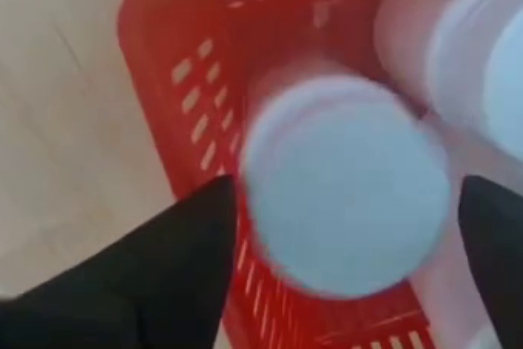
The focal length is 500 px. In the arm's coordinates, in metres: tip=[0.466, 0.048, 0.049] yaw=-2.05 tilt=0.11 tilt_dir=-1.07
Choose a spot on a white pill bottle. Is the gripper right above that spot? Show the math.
White pill bottle: at (344, 181)
Where the gripper would land: (344, 213)
Gap right in the image ≈ -0.003 m
Gap up in the image ≈ 0.012 m
Image right, in the arm's axes = (cos(yaw), sin(yaw)) = (cos(-2.05), sin(-2.05)) = (-0.461, -0.887)
Image up, in the arm's axes = (-sin(yaw), cos(yaw)) = (0.887, -0.461)
Move = gap right × image right + gap up × image up = -0.003 × (-0.461, -0.887) + 0.012 × (0.887, -0.461) = (0.012, -0.003) m
Goal = tip + move = (0.466, 0.048) + (0.012, -0.003) = (0.478, 0.045) m
Length of the move = √(0.012² + (-0.003)²) = 0.012 m
Lined up (within 0.02 m)? 0.012 < 0.02, so yes
